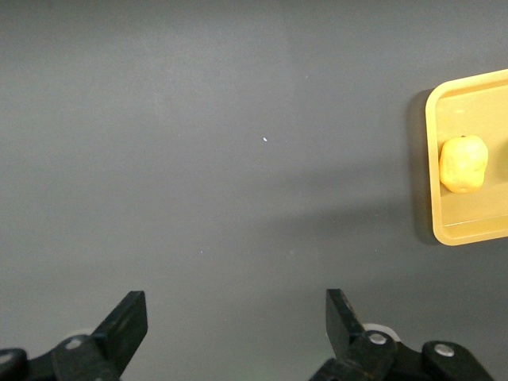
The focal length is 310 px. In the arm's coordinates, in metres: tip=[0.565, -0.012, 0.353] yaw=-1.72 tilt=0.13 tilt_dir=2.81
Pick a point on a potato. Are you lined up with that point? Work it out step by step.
Potato: at (462, 162)
Where the gripper would land: (255, 184)
Offset right in the picture ≈ 0.309 m
Offset up in the picture ≈ 0.036 m
Picture right, in the arm's axes = (cos(yaw), sin(yaw)) = (cos(-1.72), sin(-1.72)) = (-0.149, -0.989)
Picture up, in the arm's axes = (-sin(yaw), cos(yaw)) = (0.989, -0.149)
Move = offset right · picture right + offset up · picture up = 0.309 · (-0.149, -0.989) + 0.036 · (0.989, -0.149) = (-0.010, -0.311) m
Target = tip + move = (0.565, -0.012) + (-0.010, -0.311) = (0.555, -0.323) m
Distance to move = √((-0.010)² + (-0.311)²) = 0.311 m
Lined up (within 0.02 m)? 0.311 ≥ 0.02, so no
